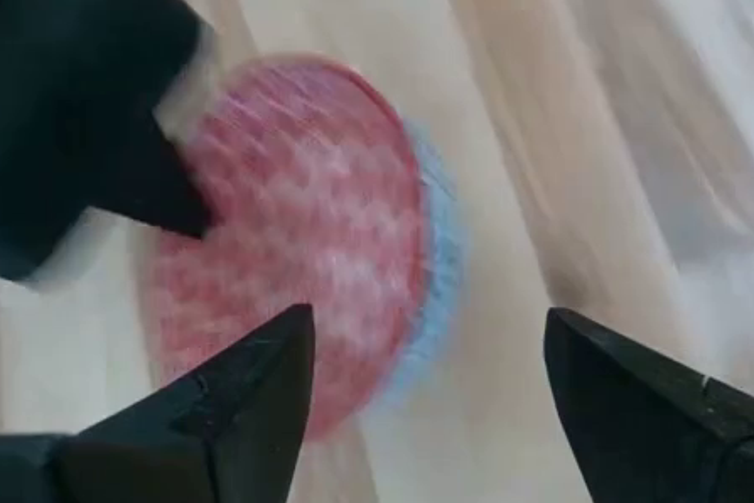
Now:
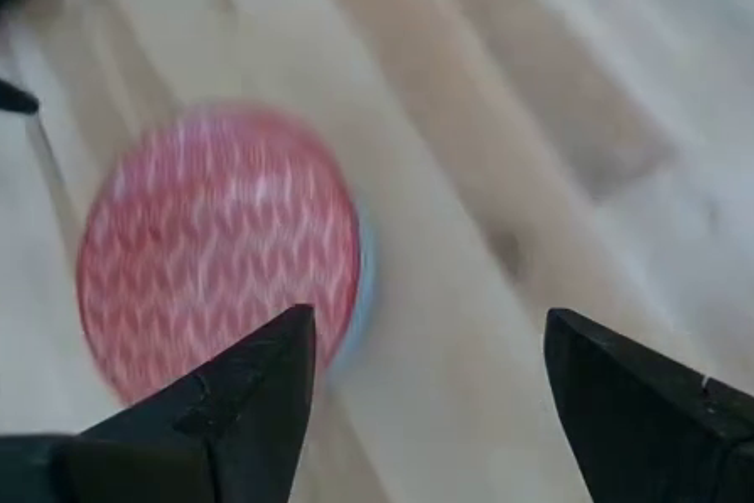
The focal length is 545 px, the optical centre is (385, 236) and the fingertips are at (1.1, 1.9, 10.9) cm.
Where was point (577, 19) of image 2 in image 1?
[711, 53]
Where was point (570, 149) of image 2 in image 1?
[665, 198]
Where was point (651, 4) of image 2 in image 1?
out of view
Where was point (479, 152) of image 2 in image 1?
[560, 176]
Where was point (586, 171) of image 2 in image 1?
[674, 229]
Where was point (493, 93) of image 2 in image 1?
[592, 116]
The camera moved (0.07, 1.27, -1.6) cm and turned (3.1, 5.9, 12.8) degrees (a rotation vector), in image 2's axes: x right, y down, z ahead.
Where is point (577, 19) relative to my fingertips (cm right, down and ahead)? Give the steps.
Match in image 1: (711, 53)
Lens distortion: small
Without the rotation = (711, 53) rotated by (-3.1, -5.9, -12.8) degrees = (593, 36)
Shift in y = 36 − 19 = 17 px
Pixels from centre = 36 − 236 = -200 px
Depth = (focal length × move down − pixels from centre × move ahead) / shift = (545 × 1.27 − (-200) × (-1.6)) / 17 = (692.15 − 320) / 17 = 372.15 / 17 = 21.9 cm
Right of the camera = (x − centre x) × depth / focal length = (577 − 385) × 21.9 / 545 = 7.7 cm
Down from the camera = (y − centre y) × depth / focal length = (19 − 236) × 21.9 / 545 = -8.7 cm
Offset = (right, down, depth) − fingertips = (7.7, -8.7, 21.9) − (1.1, 1.9, 10.9) = (6.6, -10.6, 11.0) cm
Between the fingers? no
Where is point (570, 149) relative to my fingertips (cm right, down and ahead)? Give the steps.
Match in image 1: (665, 198)
Lens distortion: small
Without the rotation = (665, 198) rotated by (-3.1, -5.9, -12.8) degrees = (585, 176)
Shift in y = 176 − 149 = 27 px
Pixels from centre = 176 − 236 = -60 px
Depth = (focal length × move down − pixels from centre × move ahead) / shift = (545 × 1.27 − (-60) × (-1.6)) / 27 = (692.15 − 96) / 27 = 596.15 / 27 = 22.1 cm
Right of the camera = (x − centre x) × depth / focal length = (570 − 385) × 22.1 / 545 = 7.5 cm
Down from the camera = (y − centre y) × depth / focal length = (149 − 236) × 22.1 / 545 = -3.5 cm
Offset = (right, down, depth) − fingertips = (7.5, -3.5, 22.1) − (1.1, 1.9, 10.9) = (6.4, -5.4, 11.2) cm
Between the fingers? no
